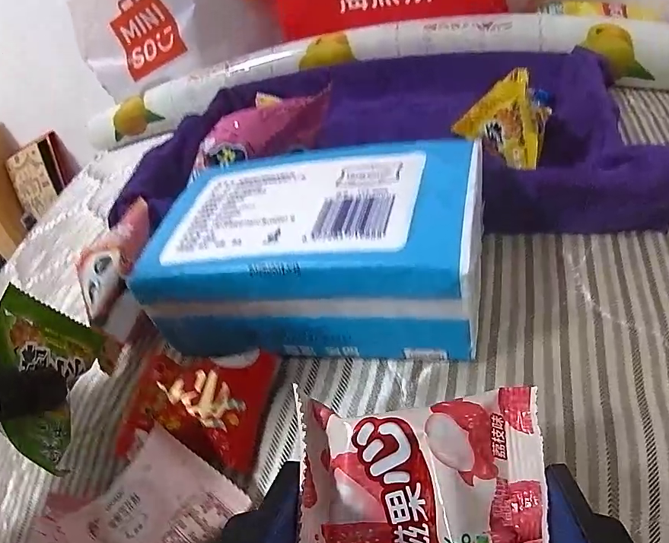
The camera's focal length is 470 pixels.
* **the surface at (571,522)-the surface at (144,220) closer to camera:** the surface at (571,522)
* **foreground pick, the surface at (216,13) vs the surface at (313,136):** the surface at (313,136)
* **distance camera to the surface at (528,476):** 9.6 centimeters
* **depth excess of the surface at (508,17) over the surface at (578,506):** 27.3 centimeters
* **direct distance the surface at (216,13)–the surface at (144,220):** 29.0 centimeters
